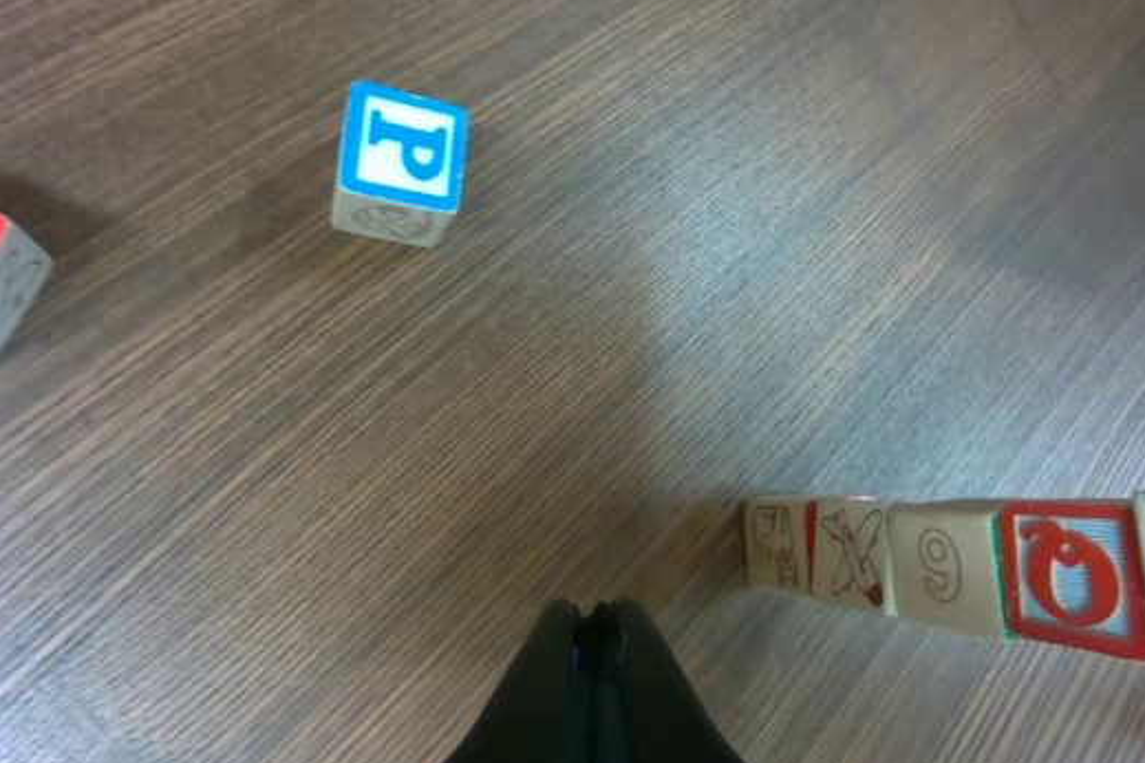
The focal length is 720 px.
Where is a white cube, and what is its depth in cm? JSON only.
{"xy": [400, 181], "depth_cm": 17.8}
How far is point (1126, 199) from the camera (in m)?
0.36
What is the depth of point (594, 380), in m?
0.23
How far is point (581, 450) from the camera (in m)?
0.22
